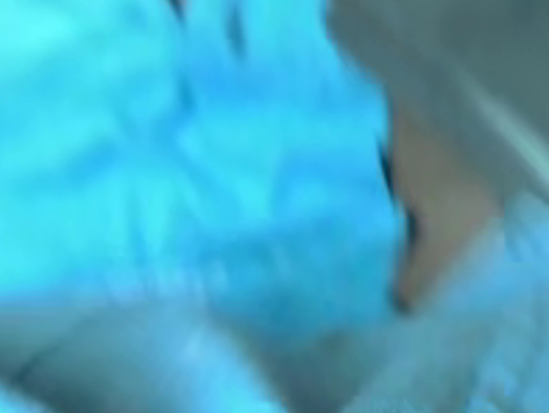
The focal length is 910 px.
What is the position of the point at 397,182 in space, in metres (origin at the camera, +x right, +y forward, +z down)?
(0.055, 0.396, -0.011)

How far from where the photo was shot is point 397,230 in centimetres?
39.2

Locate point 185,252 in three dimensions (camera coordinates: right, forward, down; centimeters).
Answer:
(-4.2, 43.8, 2.2)

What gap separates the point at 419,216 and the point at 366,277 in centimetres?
3.5

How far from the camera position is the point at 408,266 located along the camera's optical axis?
0.388 meters

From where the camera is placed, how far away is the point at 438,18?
0.986 ft

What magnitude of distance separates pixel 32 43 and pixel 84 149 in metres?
0.073

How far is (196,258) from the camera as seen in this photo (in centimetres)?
43.5

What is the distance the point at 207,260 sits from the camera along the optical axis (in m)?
0.433

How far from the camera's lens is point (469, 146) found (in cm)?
31.2

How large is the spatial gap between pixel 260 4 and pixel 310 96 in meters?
0.055

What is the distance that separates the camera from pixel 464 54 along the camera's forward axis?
0.299 metres

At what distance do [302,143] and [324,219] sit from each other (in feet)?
0.123

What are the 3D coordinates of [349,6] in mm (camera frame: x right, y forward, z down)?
(28, 328, -73)

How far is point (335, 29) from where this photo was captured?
341 mm

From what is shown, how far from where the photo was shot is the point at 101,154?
1.541 ft
